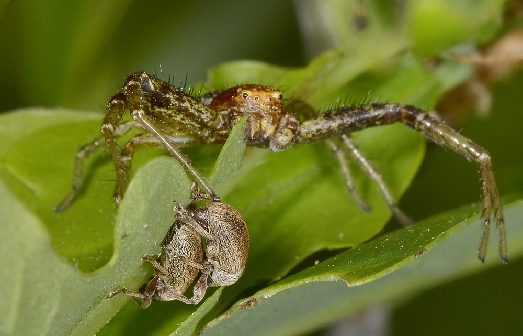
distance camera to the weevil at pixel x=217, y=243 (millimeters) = 21
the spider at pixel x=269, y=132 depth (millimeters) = 24
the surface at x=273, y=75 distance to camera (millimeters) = 26
